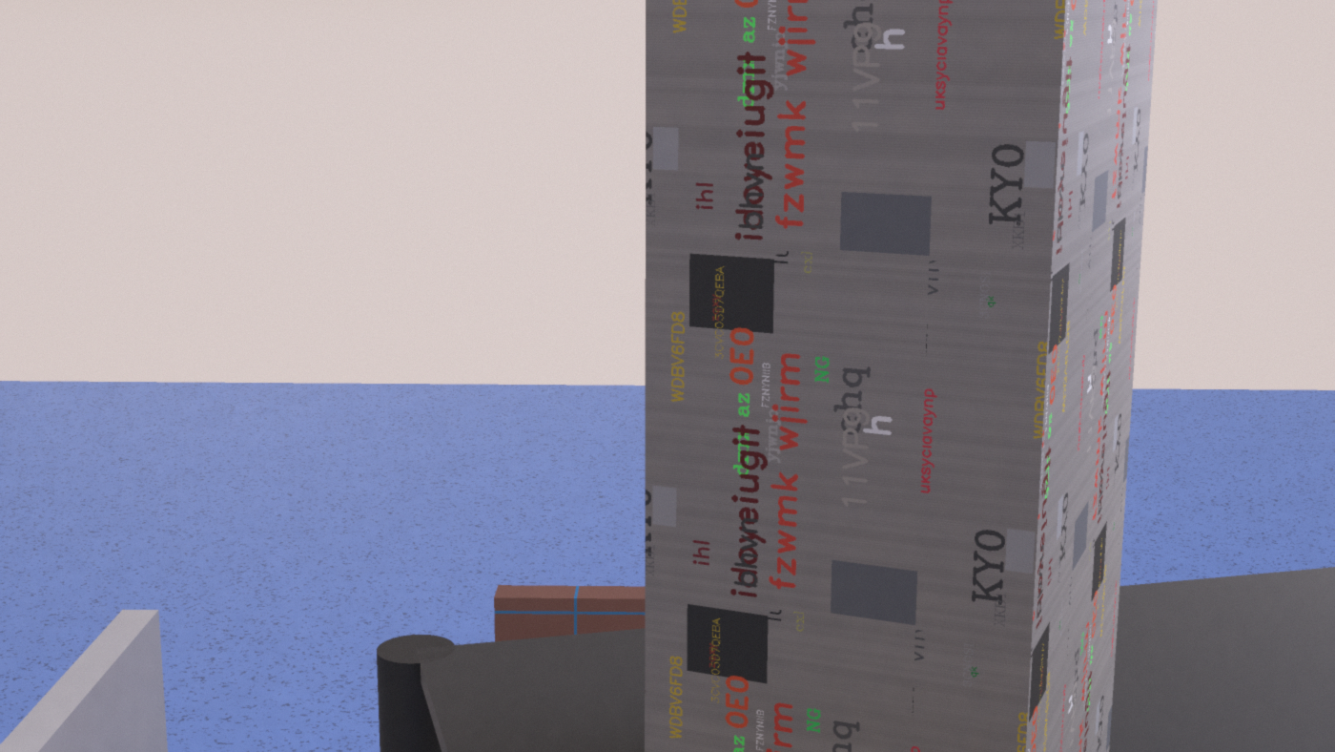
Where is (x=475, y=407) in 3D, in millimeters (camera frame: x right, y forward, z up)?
(-502, 4559, -81)

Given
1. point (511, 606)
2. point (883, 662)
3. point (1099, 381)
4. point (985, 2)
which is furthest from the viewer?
point (511, 606)

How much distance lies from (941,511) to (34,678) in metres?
2.758

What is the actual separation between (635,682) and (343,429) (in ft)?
13.073

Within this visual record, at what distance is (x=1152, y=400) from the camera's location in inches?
183.53

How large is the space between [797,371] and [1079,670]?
9.0 centimetres

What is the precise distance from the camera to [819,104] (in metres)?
0.265

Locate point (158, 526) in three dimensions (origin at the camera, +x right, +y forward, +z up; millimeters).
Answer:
(-1037, 3555, -306)

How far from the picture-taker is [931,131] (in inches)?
10.20

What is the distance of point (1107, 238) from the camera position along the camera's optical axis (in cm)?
30.5

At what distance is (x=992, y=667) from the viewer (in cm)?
27.3

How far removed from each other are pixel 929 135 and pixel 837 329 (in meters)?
0.033

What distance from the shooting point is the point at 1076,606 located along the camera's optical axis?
0.309 metres

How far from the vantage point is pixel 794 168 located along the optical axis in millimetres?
269

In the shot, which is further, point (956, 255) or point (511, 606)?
point (511, 606)

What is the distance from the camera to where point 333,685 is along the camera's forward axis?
2757 mm

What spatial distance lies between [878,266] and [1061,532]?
0.188 feet

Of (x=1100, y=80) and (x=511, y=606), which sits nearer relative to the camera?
(x=1100, y=80)

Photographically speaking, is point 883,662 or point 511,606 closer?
point 883,662

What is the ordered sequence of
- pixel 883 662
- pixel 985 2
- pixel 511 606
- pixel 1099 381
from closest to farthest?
1. pixel 985 2
2. pixel 883 662
3. pixel 1099 381
4. pixel 511 606

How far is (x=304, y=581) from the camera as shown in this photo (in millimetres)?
3232

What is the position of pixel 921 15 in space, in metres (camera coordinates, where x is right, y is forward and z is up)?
(0.037, 0.256, 0.053)

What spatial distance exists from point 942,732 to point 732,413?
61 mm
